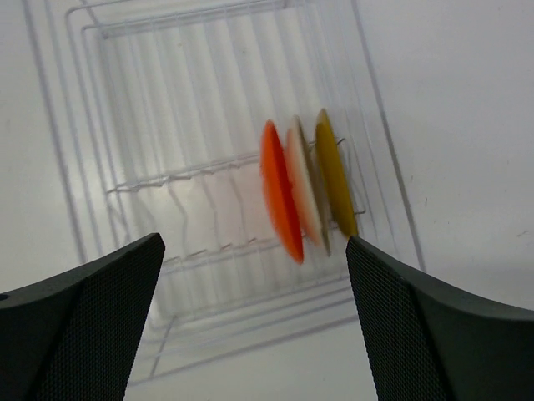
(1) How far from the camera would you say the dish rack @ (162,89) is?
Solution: 404 millimeters
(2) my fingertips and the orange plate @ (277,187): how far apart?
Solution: 124 millimeters
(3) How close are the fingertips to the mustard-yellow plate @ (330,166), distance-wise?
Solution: 149 millimeters
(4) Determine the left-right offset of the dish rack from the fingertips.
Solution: left: 126 millimeters
